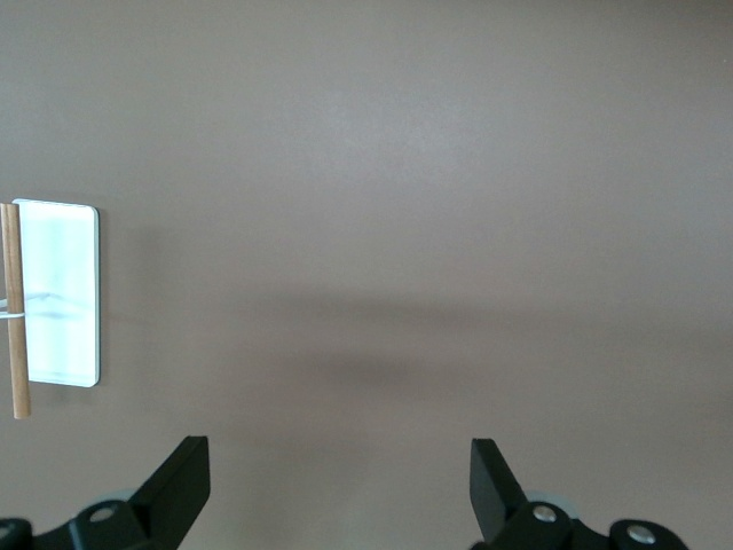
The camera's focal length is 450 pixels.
From the viewpoint of this photo, pixel (253, 204) is 54.8 centimetres away.
The range from the camera to pixel (144, 178) is 54.9 centimetres.
The camera sees pixel (605, 300) at a depth of 54.8 centimetres.
Seen from the camera, pixel (654, 313) lies at a depth of 54.8 centimetres.
Pixel (659, 109) lies at roughly 50.6 centimetres from the camera.
In camera coordinates, pixel (528, 159) has a depth of 52.3 centimetres.
